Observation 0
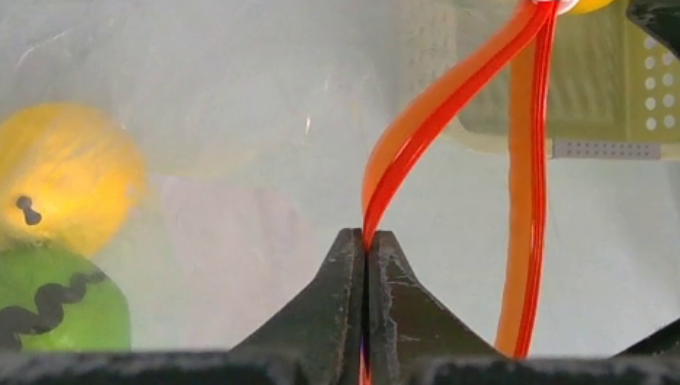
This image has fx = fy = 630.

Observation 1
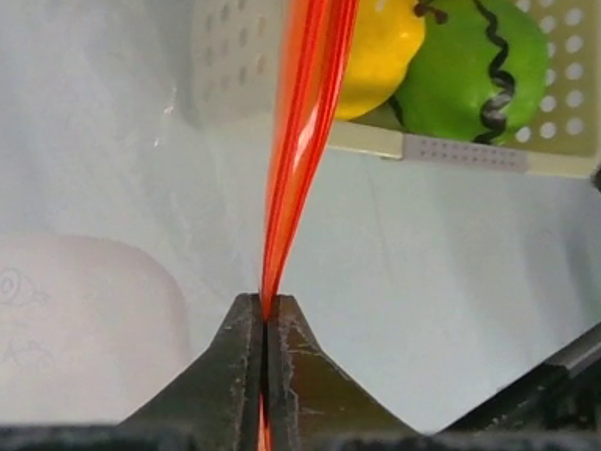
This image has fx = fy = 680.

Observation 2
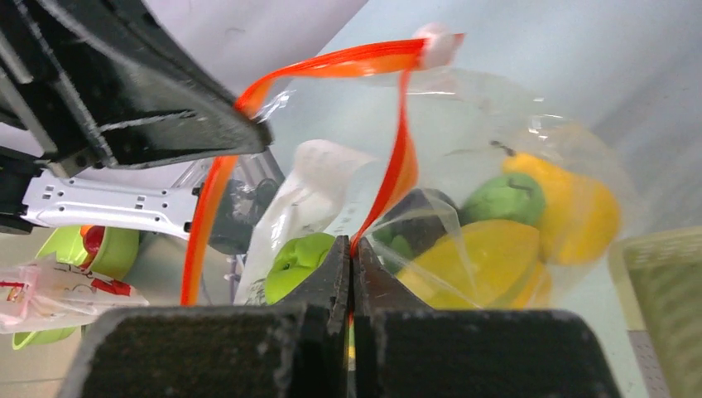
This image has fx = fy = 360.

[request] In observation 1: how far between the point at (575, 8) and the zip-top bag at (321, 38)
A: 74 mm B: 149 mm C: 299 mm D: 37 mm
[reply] C
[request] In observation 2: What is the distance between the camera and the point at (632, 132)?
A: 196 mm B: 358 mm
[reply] B
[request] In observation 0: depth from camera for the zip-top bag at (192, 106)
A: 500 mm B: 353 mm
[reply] B
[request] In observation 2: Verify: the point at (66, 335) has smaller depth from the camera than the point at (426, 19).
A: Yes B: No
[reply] B
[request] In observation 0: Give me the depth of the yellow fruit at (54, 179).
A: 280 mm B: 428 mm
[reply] A
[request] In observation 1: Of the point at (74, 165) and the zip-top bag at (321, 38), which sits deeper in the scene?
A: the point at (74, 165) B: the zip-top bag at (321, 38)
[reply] A
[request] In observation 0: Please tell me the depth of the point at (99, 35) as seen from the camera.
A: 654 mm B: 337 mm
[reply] B
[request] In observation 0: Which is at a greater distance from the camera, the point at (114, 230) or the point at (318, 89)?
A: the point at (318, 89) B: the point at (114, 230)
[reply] A
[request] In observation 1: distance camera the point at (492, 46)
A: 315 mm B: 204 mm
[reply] A
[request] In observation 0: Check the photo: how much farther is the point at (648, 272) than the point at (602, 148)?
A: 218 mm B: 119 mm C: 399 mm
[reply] B
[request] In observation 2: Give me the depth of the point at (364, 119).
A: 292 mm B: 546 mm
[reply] B
